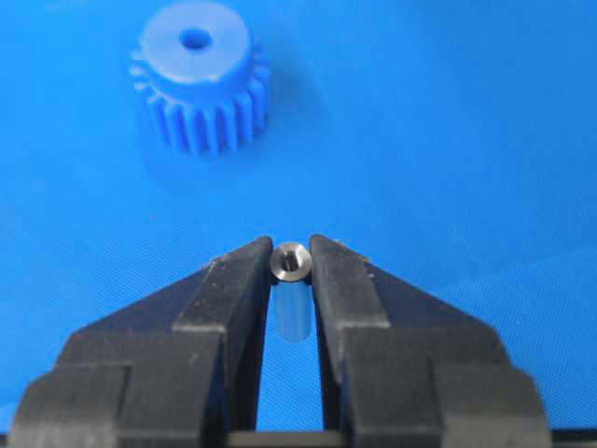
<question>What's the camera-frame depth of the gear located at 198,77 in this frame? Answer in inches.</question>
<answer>9 inches.</answer>
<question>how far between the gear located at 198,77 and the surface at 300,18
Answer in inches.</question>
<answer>4 inches.</answer>
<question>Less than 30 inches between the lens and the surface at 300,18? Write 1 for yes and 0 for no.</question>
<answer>1</answer>
